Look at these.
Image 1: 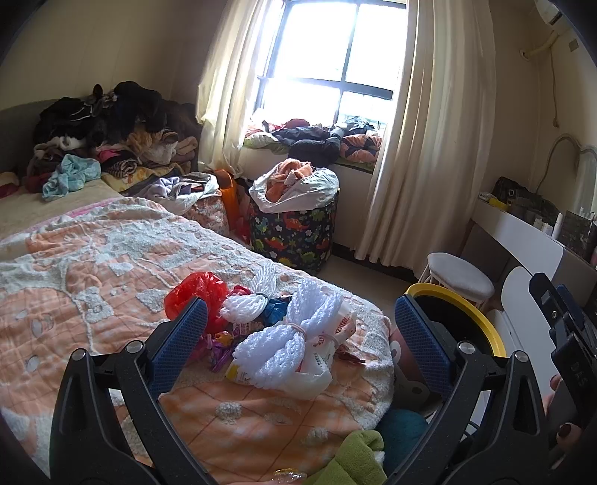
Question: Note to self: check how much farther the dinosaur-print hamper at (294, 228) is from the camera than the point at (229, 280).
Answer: About 82.3 cm

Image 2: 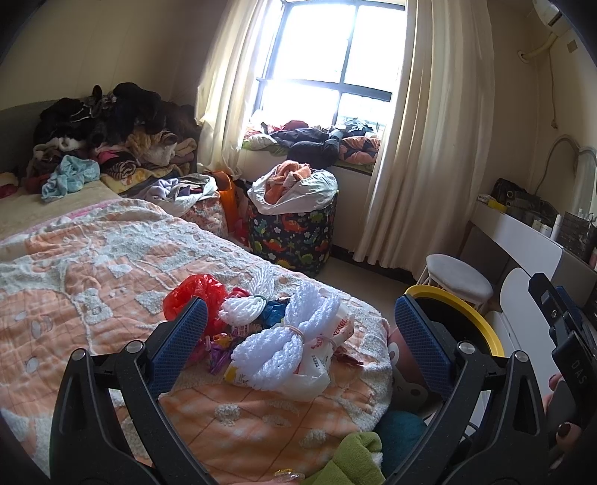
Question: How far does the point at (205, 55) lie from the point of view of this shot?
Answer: About 147.4 cm

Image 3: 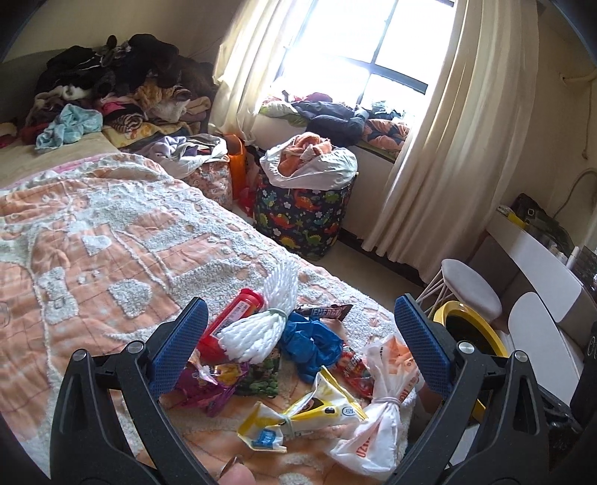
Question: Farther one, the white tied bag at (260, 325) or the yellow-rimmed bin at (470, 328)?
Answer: The yellow-rimmed bin

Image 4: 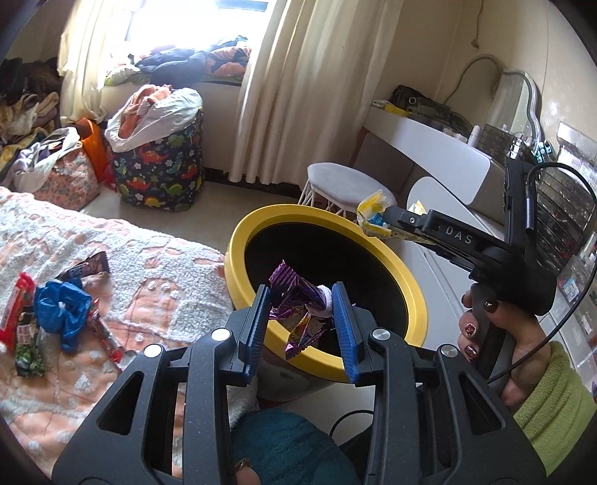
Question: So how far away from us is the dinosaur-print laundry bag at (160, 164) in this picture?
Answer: About 85.5 cm

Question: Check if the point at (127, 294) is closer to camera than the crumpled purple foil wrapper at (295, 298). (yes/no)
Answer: No

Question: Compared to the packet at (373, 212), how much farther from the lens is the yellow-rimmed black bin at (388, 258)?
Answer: About 12.6 cm

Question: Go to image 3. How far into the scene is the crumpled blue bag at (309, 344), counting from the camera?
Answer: About 21.3 cm

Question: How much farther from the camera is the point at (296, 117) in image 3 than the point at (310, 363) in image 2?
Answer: 123.2 cm

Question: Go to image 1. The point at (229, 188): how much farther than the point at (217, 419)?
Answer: About 135.1 cm

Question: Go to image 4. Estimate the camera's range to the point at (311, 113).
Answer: About 109.2 cm

